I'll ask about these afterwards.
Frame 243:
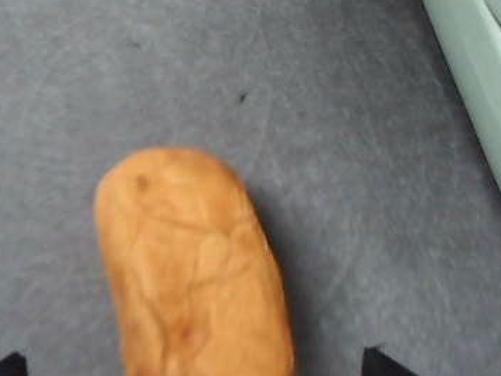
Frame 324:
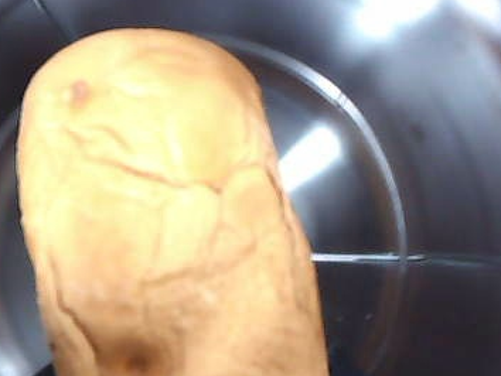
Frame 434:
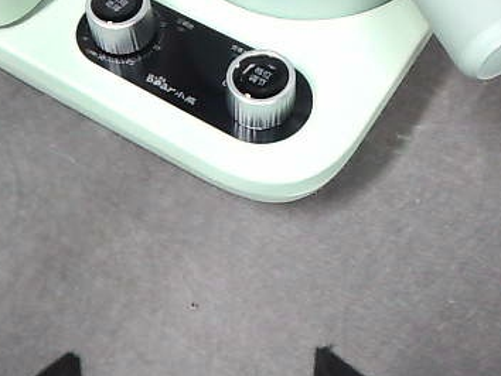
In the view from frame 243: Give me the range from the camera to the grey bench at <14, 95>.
23.4 cm from the camera.

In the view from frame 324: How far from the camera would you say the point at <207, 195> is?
It's 9.3 cm away.

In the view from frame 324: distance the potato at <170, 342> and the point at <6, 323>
Roughly 9.4 cm in a straight line.

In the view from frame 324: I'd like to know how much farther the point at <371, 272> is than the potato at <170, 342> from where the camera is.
8.5 cm more distance.

